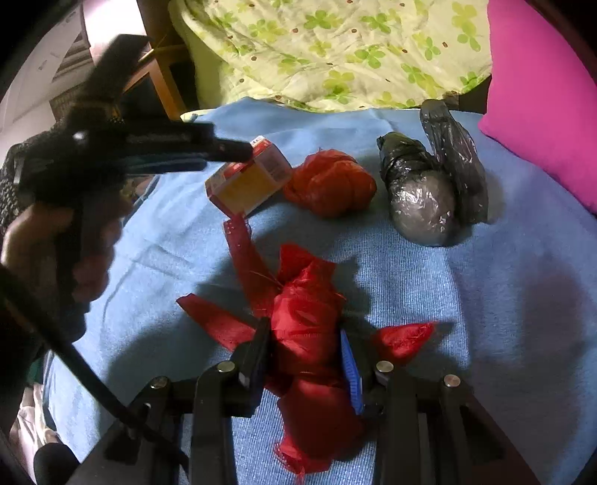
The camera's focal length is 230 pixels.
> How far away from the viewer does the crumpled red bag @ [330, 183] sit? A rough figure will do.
16 cm.
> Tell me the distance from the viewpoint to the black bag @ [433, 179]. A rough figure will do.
12 cm.
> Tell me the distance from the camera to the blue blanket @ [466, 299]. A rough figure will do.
11 cm.
